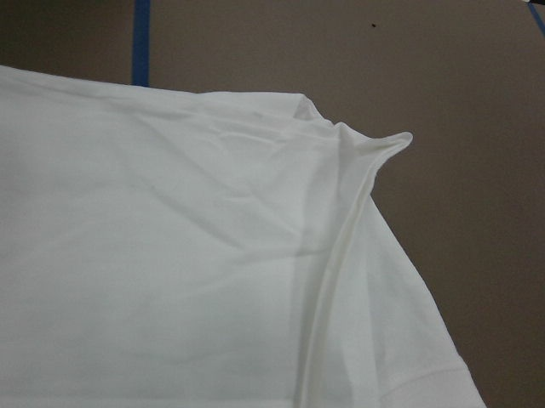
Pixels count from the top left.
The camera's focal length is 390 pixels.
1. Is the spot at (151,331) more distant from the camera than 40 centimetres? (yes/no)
No.
